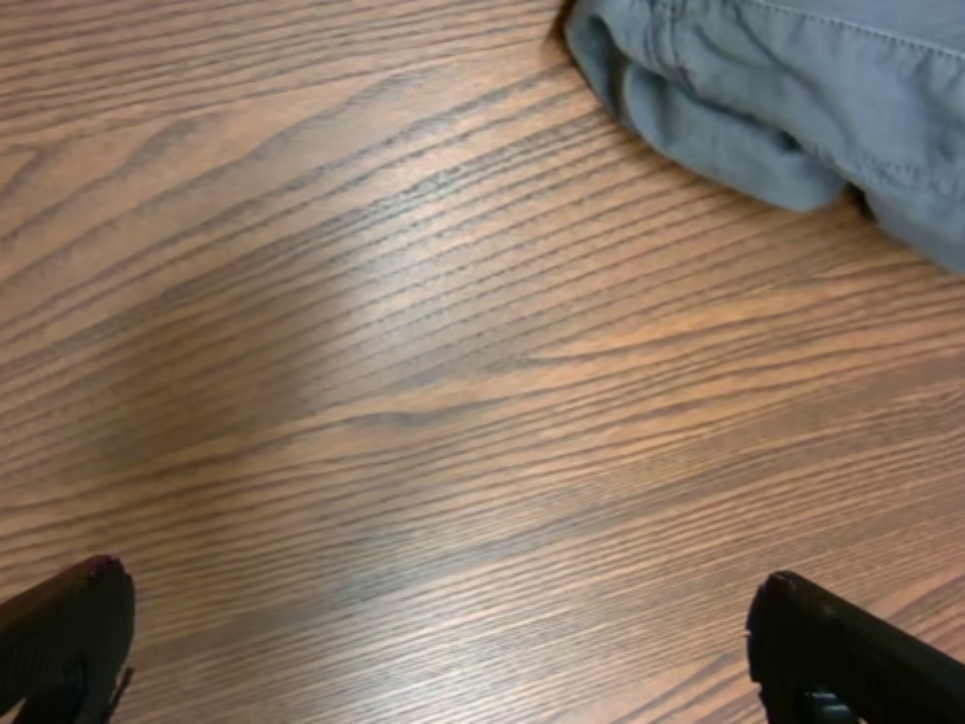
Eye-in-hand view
The left/right gap between the gripper fingers and the grey garment seen at [911, 99] measures 17.3 centimeters to the right.
Ignoring sideways offset, the grey garment seen at [911, 99] is ahead of the fingertips along the gripper's axis by 18.8 centimeters.
